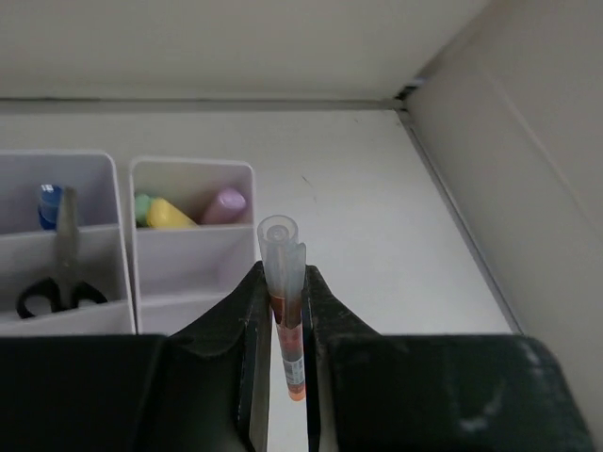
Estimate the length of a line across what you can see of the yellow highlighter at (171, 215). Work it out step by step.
Actual size ≈ 1.8 cm
Endpoints: (171, 204), (171, 228)
Apparent size = 228 − 204 = 24 px
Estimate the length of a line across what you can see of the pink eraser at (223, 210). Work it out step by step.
Actual size ≈ 2.4 cm
Endpoints: (213, 200), (233, 220)
Apparent size = √((233 − 213)² + (220 − 200)²) = 28 px
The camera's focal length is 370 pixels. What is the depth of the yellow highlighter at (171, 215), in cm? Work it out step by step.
Distance from the camera = focal length × actual size / apparent size = 370 × 1.8 / 24 = 27.8 cm
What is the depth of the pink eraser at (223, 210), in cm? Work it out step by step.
Distance from the camera = focal length × actual size / apparent size = 370 × 2.4 / 28 = 31.7 cm
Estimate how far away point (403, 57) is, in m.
0.598
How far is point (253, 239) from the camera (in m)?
0.309
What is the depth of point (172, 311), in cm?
28.7
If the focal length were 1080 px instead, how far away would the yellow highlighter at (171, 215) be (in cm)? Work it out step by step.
Distance from the camera = focal length × actual size / apparent size = 1080 × 1.8 / 24 = 81.0 cm
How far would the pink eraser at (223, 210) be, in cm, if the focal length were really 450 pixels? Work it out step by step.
Distance from the camera = focal length × actual size / apparent size = 450 × 2.4 / 28 = 38.6 cm
